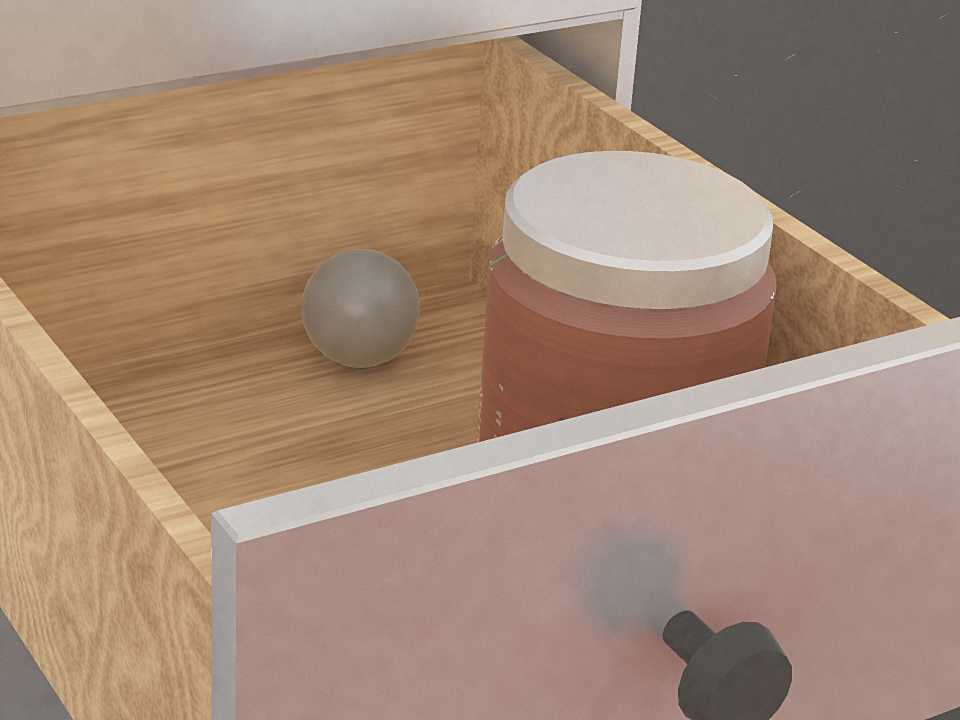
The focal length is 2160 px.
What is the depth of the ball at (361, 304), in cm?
71.4
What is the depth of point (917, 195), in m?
1.22
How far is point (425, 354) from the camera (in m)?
0.74
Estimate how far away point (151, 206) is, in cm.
70.7
